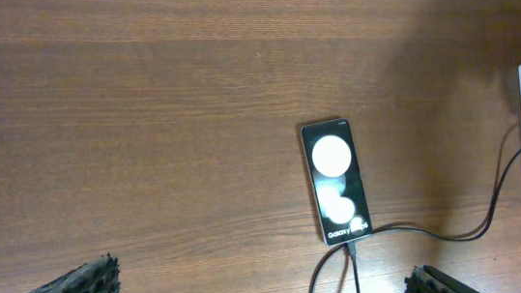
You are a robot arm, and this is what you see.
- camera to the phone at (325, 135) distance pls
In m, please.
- 0.428 m
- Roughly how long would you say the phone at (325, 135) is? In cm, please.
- 16.6 cm
